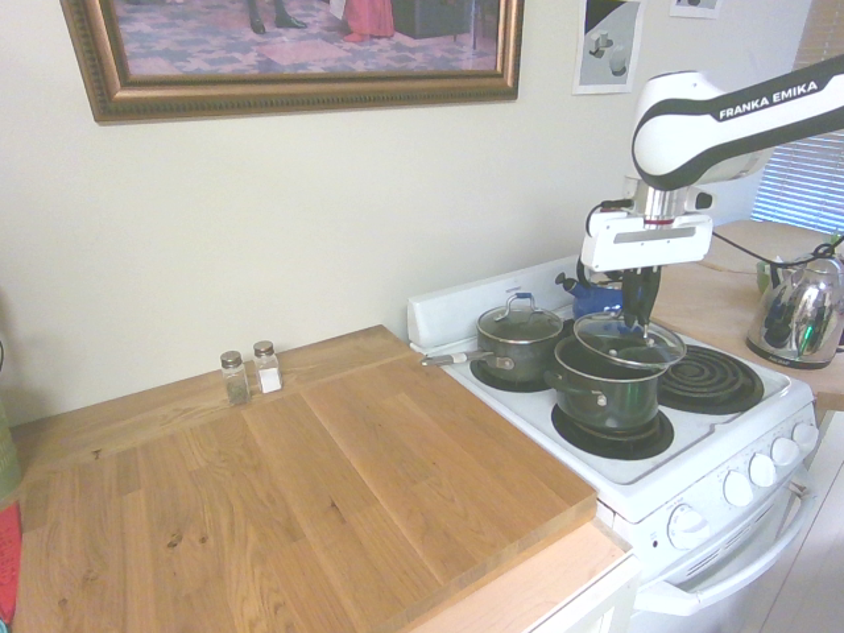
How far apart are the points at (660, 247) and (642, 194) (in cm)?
9.0
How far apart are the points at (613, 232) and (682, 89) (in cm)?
18.9
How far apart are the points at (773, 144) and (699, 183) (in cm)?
9.8
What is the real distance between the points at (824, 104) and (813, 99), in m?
0.01
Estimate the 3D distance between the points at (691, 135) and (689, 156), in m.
0.02
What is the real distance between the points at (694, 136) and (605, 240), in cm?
19.5
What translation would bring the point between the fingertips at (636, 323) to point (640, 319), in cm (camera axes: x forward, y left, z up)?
-0.7, -0.3, 0.6
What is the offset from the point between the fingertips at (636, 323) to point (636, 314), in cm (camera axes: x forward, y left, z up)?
-2.0, 0.8, 1.4
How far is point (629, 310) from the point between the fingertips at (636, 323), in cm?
2.7
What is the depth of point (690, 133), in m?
0.55
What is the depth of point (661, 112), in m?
0.57
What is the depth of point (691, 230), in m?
0.76
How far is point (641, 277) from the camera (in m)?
0.77
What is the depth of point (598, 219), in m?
0.72
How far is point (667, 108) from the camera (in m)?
0.57
